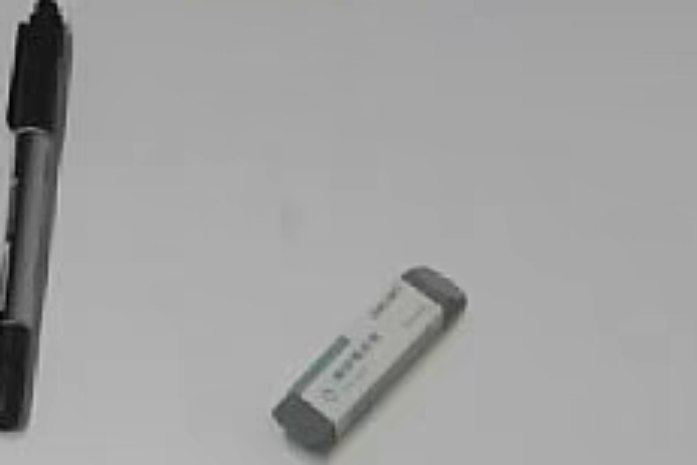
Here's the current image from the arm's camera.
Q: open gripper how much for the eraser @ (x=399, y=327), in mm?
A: 19
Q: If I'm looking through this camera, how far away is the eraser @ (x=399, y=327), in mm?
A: 381
